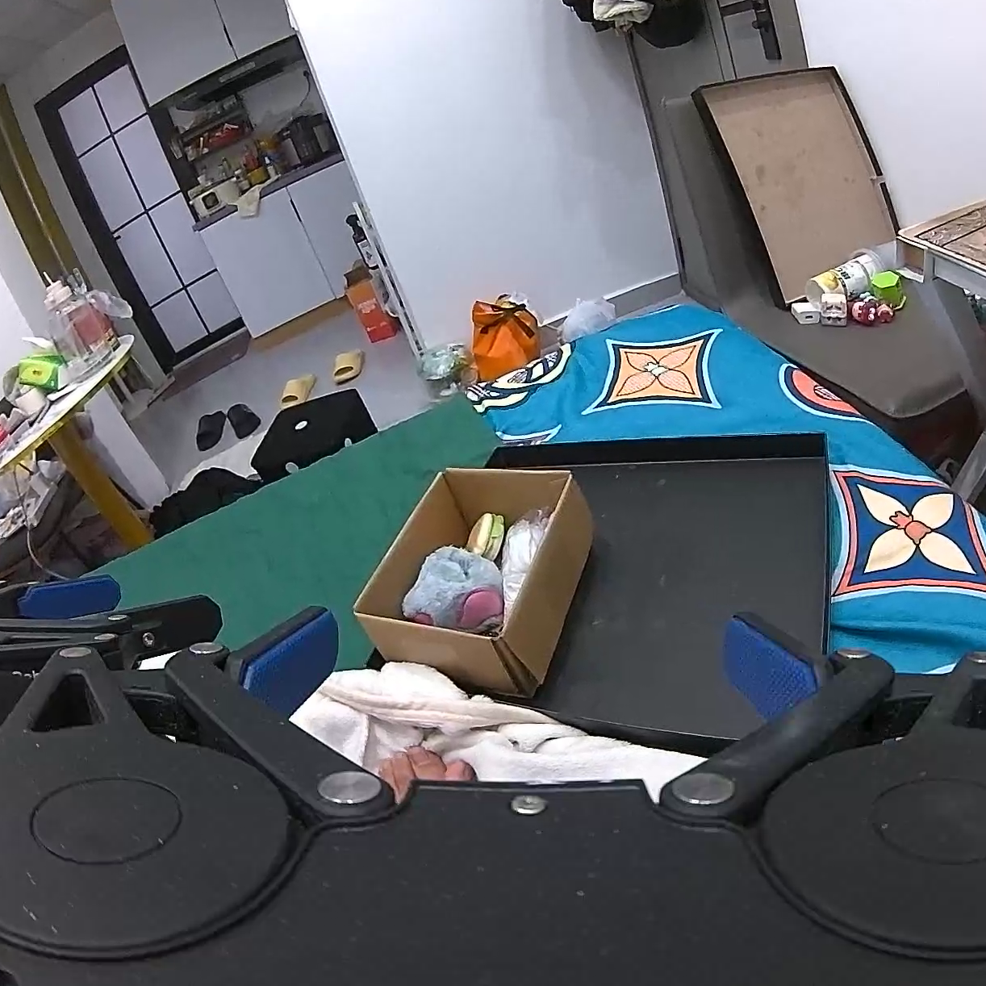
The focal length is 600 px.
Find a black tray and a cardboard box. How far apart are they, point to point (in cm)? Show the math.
Black tray: at (710, 528), depth ~ 59.1 cm
Cardboard box: at (508, 663), depth ~ 46.1 cm
Offset across the image ~ 22.1 cm
Depth offset = 59.1 - 46.1 = 13.0 cm
Straight-line distance = sqrt(offset across the image**2 + depth offset**2) = sqrt(22.1**2 + 13.0**2) = 25.6 cm
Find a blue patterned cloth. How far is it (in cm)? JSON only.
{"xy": [929, 583], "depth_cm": 45.2}
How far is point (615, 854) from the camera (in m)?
0.047
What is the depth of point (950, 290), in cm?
49.6
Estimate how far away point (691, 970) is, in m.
0.033
